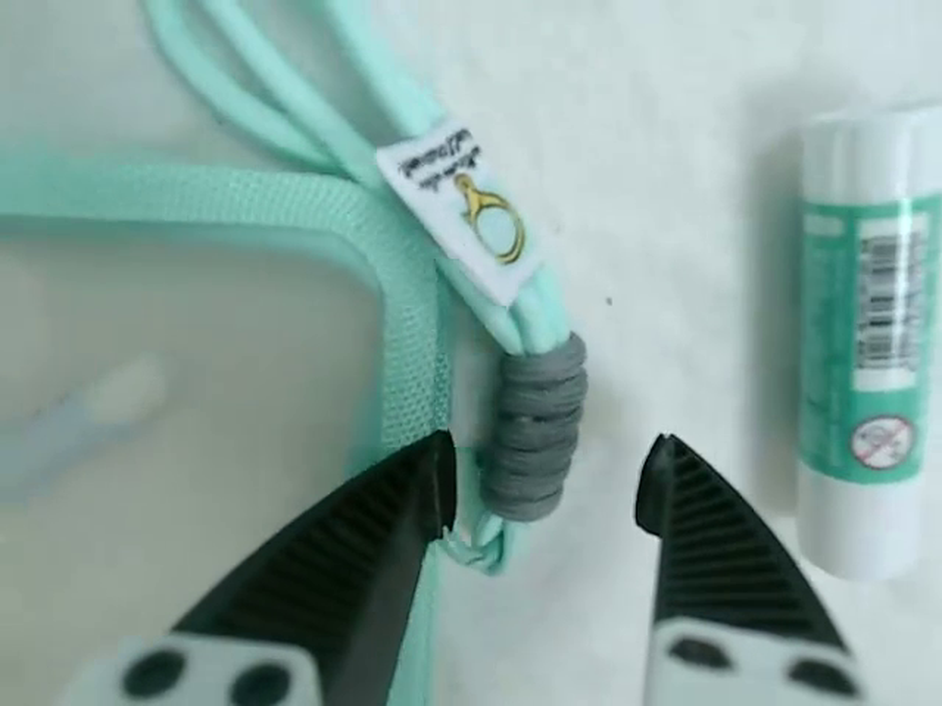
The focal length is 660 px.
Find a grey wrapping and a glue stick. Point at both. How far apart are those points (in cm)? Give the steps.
Grey wrapping: pixel (533, 427), depth ~ 13.0 cm
Glue stick: pixel (869, 339), depth ~ 11.6 cm
Difference across the image ~ 6.0 cm
Depth difference = 13.0 - 11.6 = 1.4 cm
Distance = sqrt(difference across the image**2 + depth difference**2) = sqrt(6.0**2 + 1.4**2) = 6.2 cm
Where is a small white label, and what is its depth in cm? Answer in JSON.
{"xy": [458, 206], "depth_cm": 11.8}
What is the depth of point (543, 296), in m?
0.127
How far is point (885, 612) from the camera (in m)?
0.157
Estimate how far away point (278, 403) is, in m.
0.141
